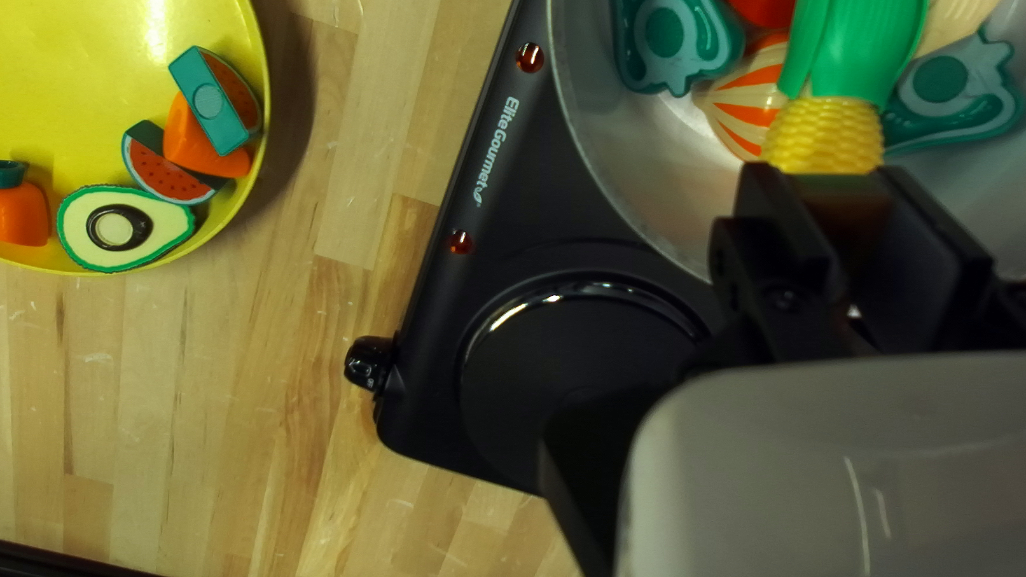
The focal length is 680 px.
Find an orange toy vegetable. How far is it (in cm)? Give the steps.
Location: (7, 215)
Opposite edges: (2, 240), (17, 161)
Apparent span = sqrt((17 - 2)^2 + (240 - 161)^2) = 80 px
Real span: about 4.2 cm
Distance = focal length * real span / apparent span = 680 * 4.2 / 80 = 35.7 cm
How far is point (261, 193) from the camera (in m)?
0.38
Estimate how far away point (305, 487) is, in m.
0.49
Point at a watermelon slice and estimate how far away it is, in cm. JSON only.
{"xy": [177, 184], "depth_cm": 35.4}
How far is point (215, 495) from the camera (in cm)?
49.4
